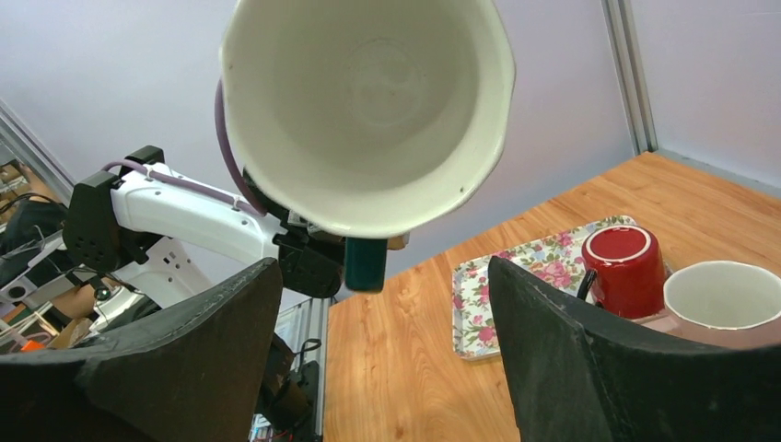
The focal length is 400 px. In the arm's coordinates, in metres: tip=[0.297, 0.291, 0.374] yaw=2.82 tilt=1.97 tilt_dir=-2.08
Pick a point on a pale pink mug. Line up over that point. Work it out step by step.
Pale pink mug: pixel (722, 294)
Spot straight below the gripper: (370, 266)
Gap right in the image ~ 0.229 m
Gap up in the image ~ 0.173 m, after correcting for the viewing angle (in raw pixels, the point is below the landing spot)
Image right, in the arm's axes = (cos(yaw), sin(yaw)) = (cos(2.82), sin(2.82)) = (-0.949, 0.316)
Image up, in the arm's axes = (-sin(yaw), cos(yaw)) = (-0.316, -0.949)
Move = gap right * image right + gap up * image up = 0.229 * (-0.949, 0.316) + 0.173 * (-0.316, -0.949) = (-0.272, -0.092) m
New position = tip + move = (0.297, 0.291) + (-0.272, -0.092) = (0.025, 0.199) m
Length of the move = sqrt((-0.272)**2 + (-0.092)**2) = 0.287 m
Lined up already (within 0.02 m)? 0.287 >= 0.02, so no
